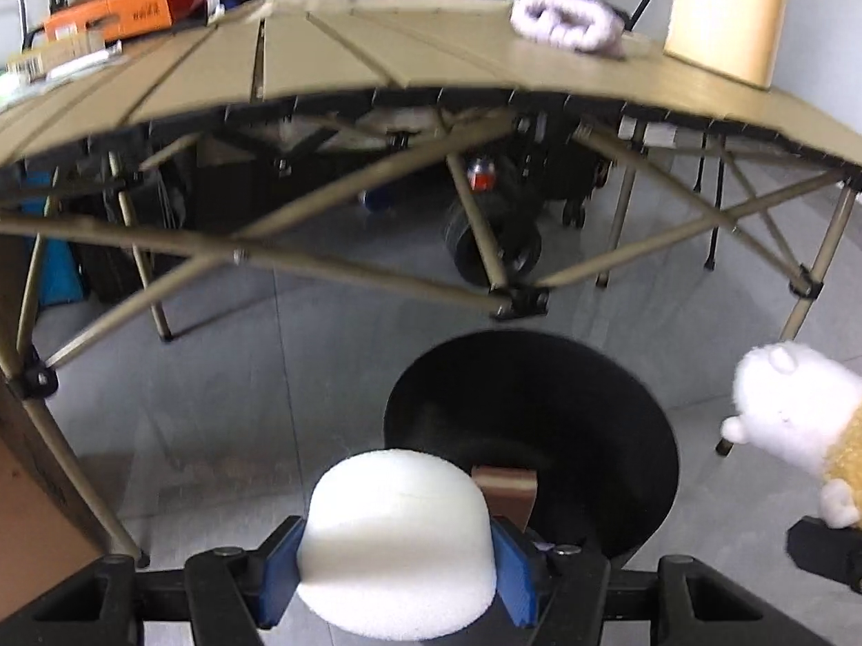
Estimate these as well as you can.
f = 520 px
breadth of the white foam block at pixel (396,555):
5.0 centimetres
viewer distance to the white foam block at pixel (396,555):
12.3 centimetres
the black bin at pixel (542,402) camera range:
47.5 centimetres
